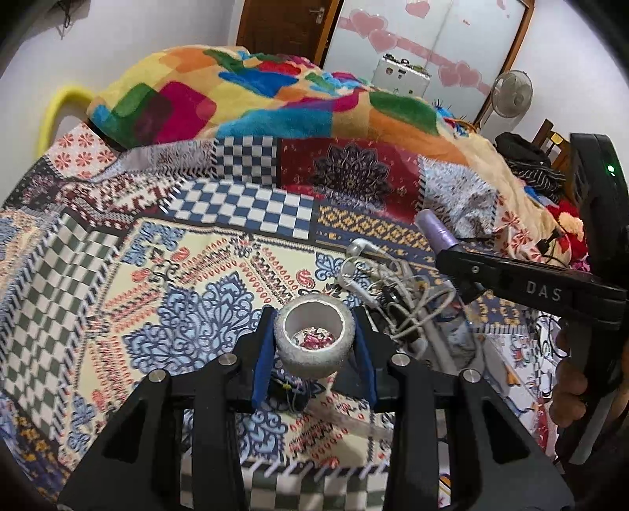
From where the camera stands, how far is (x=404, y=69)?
3.729 ft

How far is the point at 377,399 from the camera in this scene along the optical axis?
0.06m

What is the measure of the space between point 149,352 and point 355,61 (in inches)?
79.04

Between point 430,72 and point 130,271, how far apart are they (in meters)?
2.19

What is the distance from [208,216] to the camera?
8.18 inches

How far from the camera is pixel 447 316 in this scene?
17.7 cm

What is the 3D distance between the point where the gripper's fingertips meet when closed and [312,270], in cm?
6.7

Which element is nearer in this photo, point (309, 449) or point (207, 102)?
point (309, 449)

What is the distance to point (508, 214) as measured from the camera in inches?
12.15

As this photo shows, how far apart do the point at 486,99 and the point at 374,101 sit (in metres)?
2.12

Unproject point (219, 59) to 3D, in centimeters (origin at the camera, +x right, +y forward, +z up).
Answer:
(-22.6, 39.7, 45.6)

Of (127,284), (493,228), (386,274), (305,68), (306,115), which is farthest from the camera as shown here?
(305,68)

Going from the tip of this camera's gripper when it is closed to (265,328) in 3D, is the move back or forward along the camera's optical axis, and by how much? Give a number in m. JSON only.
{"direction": "back", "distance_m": 0.032}

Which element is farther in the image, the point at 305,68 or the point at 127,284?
the point at 305,68

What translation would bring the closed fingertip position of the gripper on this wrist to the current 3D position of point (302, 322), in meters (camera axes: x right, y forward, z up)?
(-0.006, -0.015, 0.001)

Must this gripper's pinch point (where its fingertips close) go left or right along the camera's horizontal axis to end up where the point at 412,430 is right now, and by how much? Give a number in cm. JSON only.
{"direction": "right", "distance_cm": 2.5}

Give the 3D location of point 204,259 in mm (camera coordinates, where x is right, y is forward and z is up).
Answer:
(-89, 180, -5)

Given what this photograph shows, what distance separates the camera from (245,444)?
0.347ft

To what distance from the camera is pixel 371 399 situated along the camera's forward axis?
0.219 ft

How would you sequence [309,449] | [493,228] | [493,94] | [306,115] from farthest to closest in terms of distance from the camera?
[493,94] → [493,228] → [306,115] → [309,449]

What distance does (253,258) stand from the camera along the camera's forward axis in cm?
18.9

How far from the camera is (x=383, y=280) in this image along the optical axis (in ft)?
0.64

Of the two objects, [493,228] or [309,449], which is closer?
[309,449]

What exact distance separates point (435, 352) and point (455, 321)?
3.5 centimetres

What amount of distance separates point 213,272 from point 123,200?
155 mm

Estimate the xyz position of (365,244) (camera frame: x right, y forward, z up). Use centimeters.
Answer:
(4.4, 21.2, 0.8)

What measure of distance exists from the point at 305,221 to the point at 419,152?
22.6 centimetres
